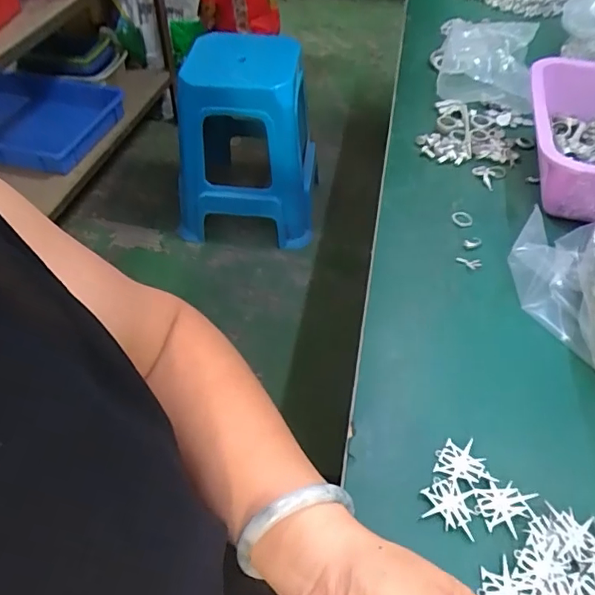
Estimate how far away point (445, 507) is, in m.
0.326
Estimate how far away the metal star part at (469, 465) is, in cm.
34.4
